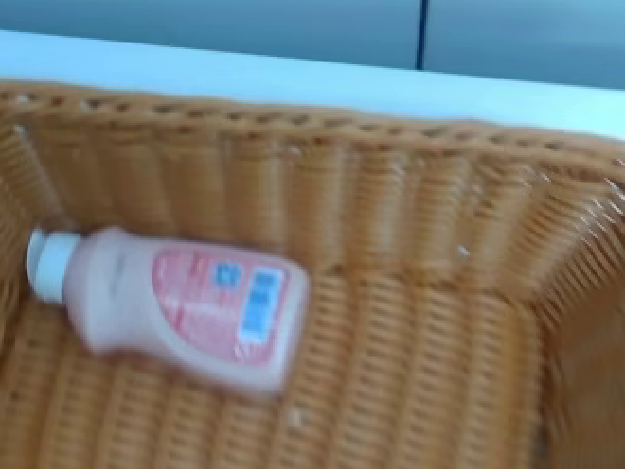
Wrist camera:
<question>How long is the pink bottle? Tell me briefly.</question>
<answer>Approximately 11.2 centimeters.</answer>
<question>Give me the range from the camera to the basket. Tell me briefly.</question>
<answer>44.9 centimeters from the camera.</answer>
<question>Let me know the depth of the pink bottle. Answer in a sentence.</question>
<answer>The depth is 43.8 centimeters.</answer>
